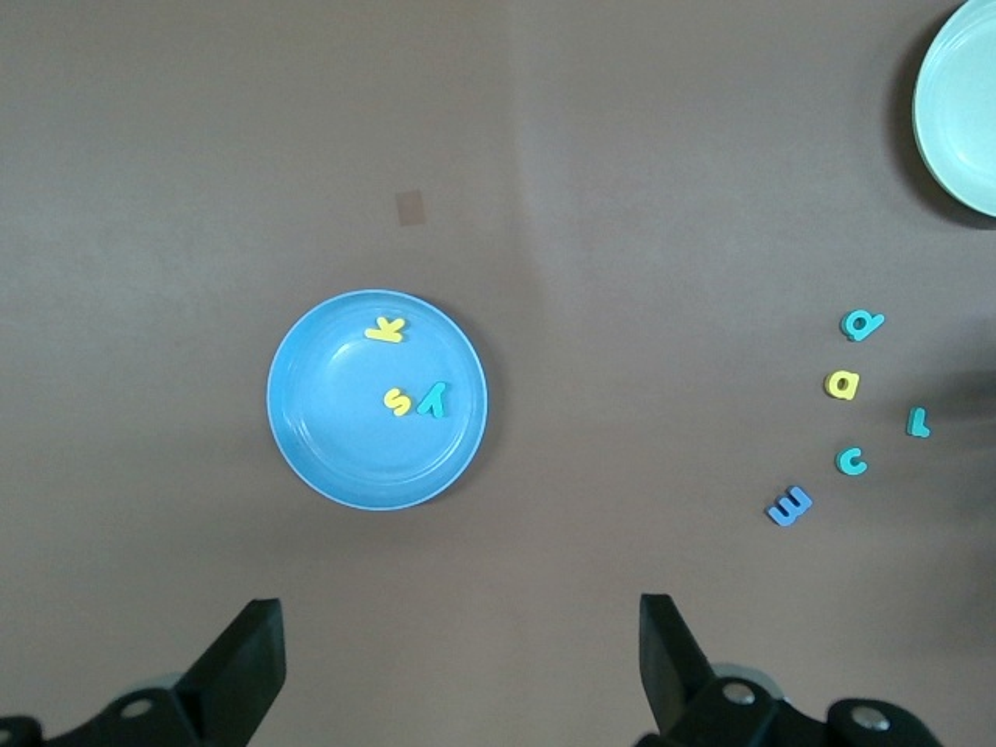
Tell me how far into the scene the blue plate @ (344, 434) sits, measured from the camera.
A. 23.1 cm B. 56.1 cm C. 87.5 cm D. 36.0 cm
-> B. 56.1 cm
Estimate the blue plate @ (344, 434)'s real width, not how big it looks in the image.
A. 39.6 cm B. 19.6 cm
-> B. 19.6 cm
